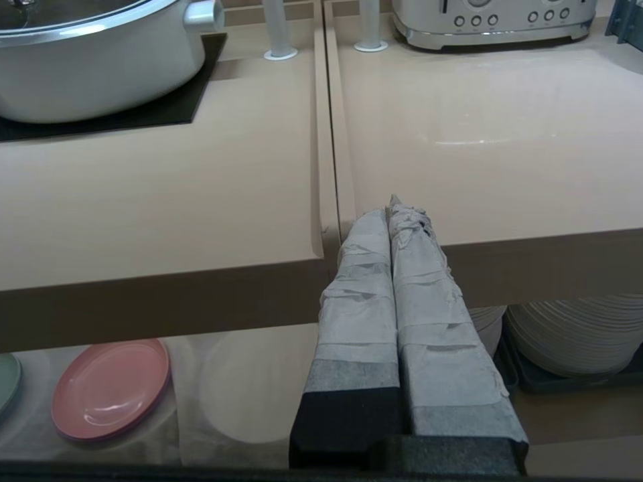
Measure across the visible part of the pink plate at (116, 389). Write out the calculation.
Real span ≈ 18.7 cm
Opposite edges: (53, 396), (165, 385)
Span in pixels = √((165 - 53)² + (396 - 385)²) = 113 px
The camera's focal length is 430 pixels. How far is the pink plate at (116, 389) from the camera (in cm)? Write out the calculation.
Depth = focal length · real span / span in pixels = 430 · 18.7 / 113 = 71.2 cm
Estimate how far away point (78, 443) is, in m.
0.655
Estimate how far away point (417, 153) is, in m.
0.444
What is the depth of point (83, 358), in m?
0.736
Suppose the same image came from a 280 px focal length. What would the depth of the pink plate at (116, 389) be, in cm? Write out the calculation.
Depth = focal length · real span / span in pixels = 280 · 18.7 / 113 = 46.3 cm
